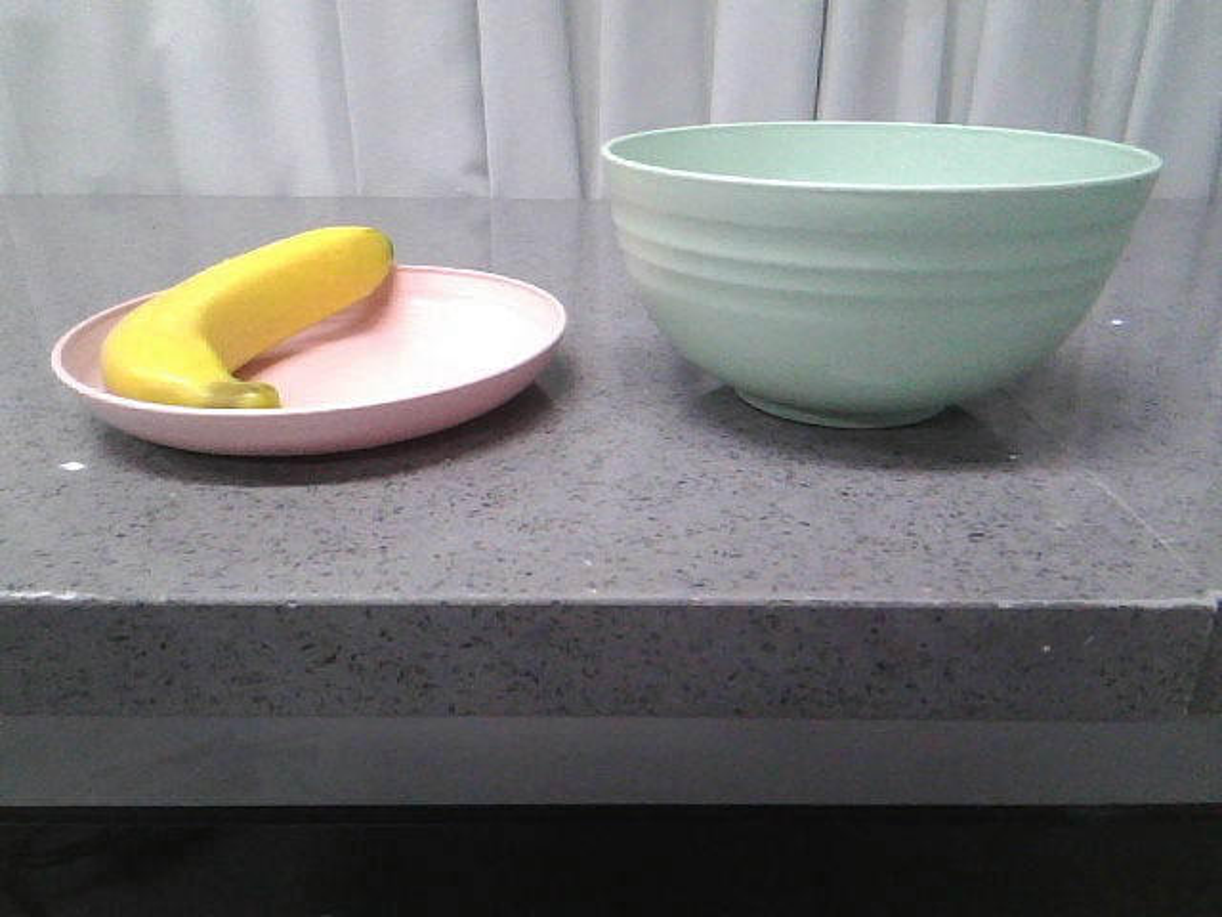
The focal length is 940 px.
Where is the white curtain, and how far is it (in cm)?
(98, 96), 80.4 cm
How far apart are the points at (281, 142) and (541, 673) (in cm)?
72.4
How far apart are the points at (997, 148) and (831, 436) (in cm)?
16.7
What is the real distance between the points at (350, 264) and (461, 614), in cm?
23.7
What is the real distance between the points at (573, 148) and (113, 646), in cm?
67.0
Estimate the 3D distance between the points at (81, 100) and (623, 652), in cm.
80.4
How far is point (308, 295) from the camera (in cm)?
41.1
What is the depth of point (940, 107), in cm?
83.1
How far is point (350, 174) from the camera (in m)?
0.835
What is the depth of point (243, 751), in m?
0.295
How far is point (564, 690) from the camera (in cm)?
26.1
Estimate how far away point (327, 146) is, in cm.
82.6
